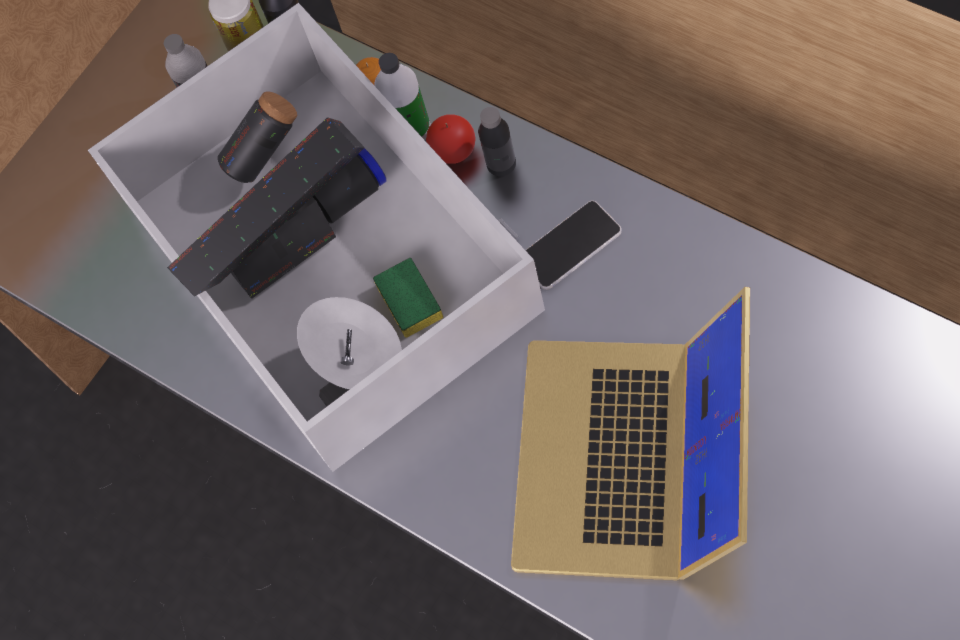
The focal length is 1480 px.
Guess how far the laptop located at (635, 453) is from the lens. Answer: 2.11 m, roughly.
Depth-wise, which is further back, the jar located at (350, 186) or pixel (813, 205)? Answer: It would be pixel (813, 205).
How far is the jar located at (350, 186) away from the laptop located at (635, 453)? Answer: It's about 0.61 m.
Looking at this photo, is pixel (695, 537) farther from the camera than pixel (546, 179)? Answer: No.
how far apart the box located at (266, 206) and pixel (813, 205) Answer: Estimated: 1.17 m.
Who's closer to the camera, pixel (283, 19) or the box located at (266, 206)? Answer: the box located at (266, 206)
